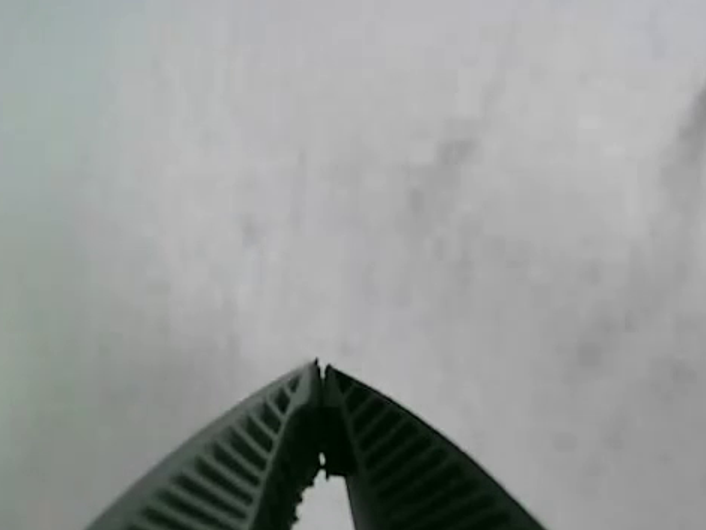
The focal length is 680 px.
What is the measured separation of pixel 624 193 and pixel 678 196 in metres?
0.013

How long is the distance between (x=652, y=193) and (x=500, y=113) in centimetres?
4.6

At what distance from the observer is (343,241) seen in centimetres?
19.2

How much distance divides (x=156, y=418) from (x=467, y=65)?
133mm

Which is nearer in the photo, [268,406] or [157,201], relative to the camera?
[268,406]

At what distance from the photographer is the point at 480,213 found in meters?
0.188

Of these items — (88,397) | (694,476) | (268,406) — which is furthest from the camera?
(88,397)

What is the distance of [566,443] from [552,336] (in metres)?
0.027

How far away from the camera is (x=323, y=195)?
196 mm

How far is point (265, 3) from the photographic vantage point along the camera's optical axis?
20.9 cm

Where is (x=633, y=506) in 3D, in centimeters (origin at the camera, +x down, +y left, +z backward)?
(6.0, -6.9, -17.0)

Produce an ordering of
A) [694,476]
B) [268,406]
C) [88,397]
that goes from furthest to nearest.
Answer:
[88,397]
[694,476]
[268,406]

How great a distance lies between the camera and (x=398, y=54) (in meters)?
0.199

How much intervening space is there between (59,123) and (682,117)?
0.183 meters

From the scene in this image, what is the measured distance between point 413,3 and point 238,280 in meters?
0.097

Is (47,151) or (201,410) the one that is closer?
(201,410)

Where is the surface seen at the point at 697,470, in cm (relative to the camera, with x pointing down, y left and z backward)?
(5.1, -8.5, -17.0)

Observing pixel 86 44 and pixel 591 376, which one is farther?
pixel 86 44

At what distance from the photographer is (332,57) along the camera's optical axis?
20.2cm

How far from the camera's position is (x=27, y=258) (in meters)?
0.206

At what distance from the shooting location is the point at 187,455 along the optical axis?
100 mm

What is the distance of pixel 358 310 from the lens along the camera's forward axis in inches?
7.41

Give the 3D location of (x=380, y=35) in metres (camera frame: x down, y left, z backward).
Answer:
(-0.068, -0.008, -0.201)
